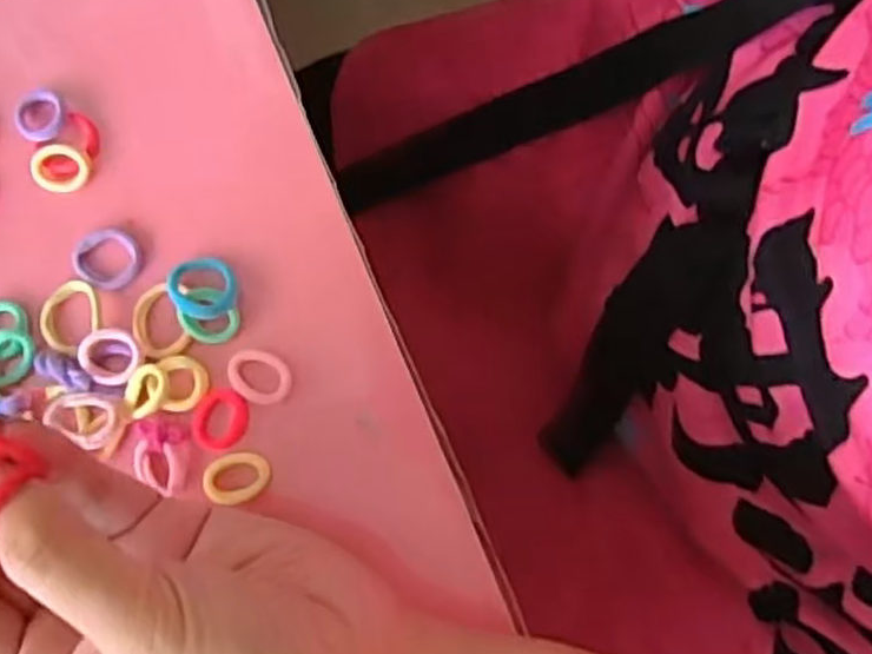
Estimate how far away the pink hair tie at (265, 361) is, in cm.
30.0
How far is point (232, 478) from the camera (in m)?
0.29
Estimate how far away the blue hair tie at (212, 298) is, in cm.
30.4
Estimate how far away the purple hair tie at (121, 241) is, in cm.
31.1
